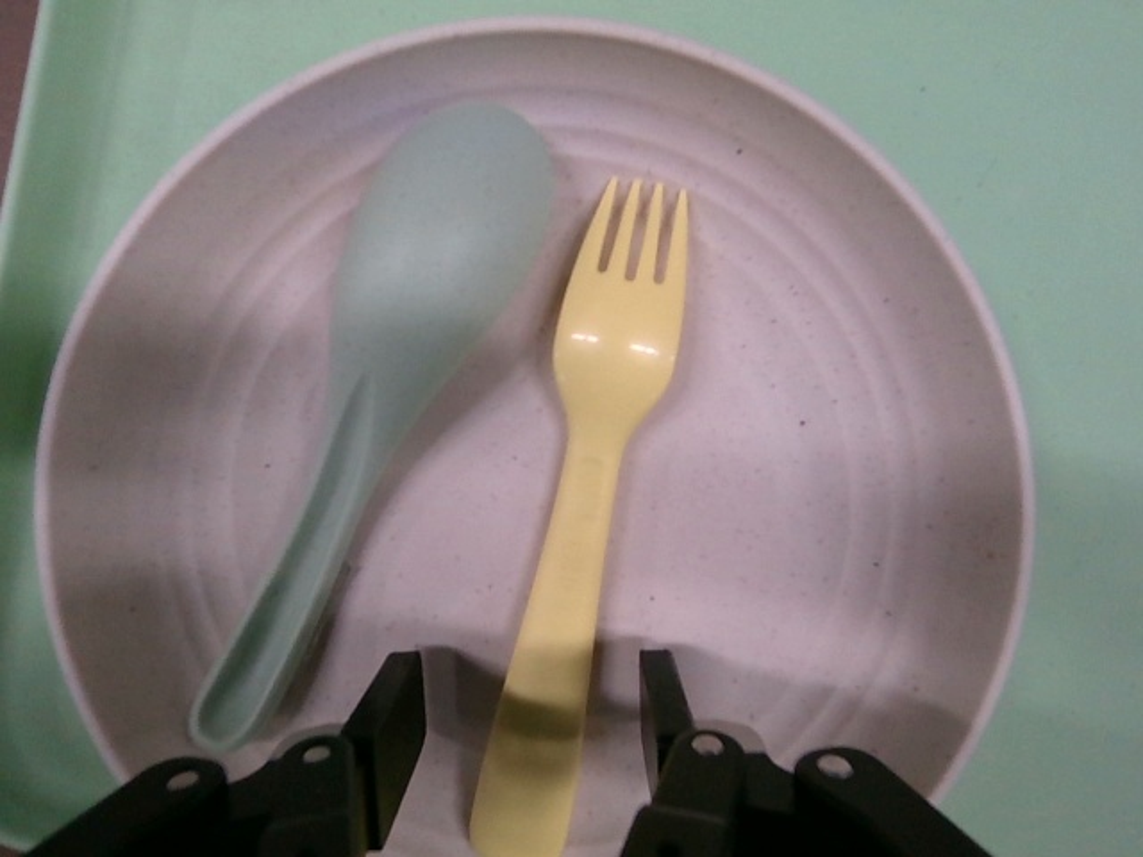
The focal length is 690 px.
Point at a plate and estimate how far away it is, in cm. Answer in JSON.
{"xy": [824, 534], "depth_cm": 16.1}
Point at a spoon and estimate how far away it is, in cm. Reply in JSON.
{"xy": [450, 218], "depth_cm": 13.3}
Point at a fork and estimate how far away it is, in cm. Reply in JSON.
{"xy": [620, 316], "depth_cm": 14.4}
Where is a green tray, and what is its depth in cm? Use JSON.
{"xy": [1002, 106], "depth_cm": 15.8}
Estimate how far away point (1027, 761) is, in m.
0.167
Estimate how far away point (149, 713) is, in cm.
14.6
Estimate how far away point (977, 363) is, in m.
0.138
